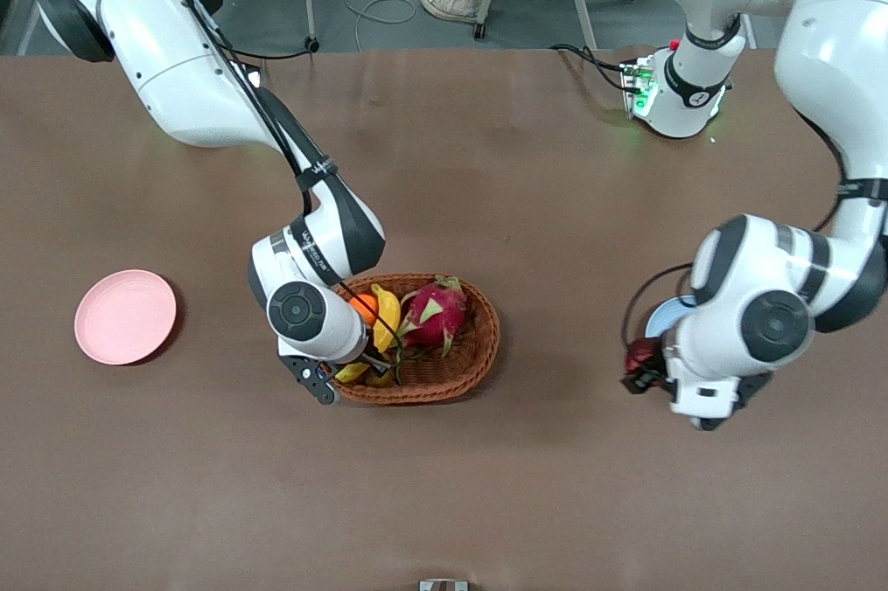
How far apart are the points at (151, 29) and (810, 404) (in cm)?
118.6
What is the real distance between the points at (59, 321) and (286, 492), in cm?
57.7
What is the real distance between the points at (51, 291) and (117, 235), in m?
0.169
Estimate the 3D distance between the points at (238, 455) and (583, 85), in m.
1.092
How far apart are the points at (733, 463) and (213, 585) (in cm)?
92.9
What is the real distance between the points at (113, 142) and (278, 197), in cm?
42.0
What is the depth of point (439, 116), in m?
1.291
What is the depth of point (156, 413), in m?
1.086
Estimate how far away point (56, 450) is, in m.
1.055
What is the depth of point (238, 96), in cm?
66.3
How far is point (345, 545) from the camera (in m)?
0.999
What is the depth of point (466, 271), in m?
1.174
